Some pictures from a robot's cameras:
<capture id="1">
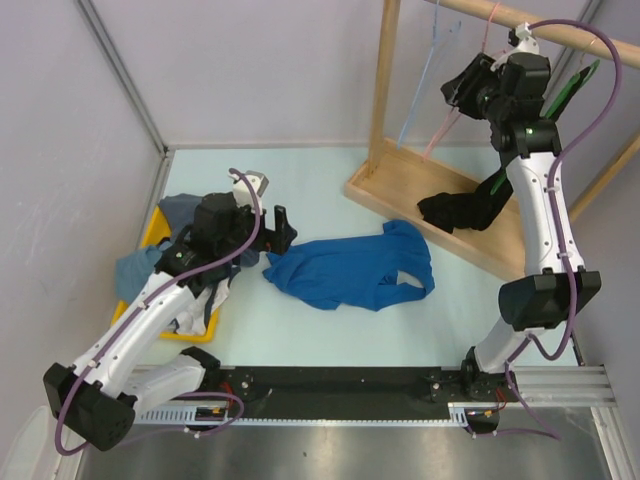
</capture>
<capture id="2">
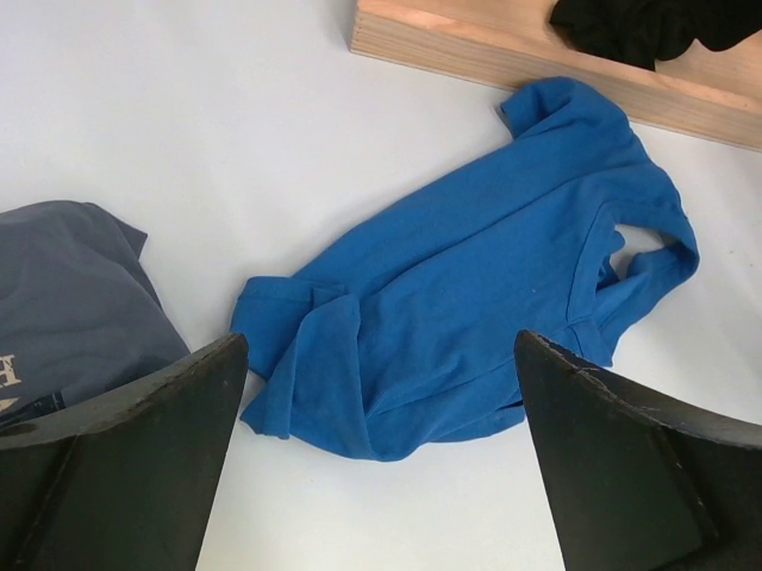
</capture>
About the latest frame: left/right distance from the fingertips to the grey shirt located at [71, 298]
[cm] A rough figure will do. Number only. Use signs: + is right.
-19
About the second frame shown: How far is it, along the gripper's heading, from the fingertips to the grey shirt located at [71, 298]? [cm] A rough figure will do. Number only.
10
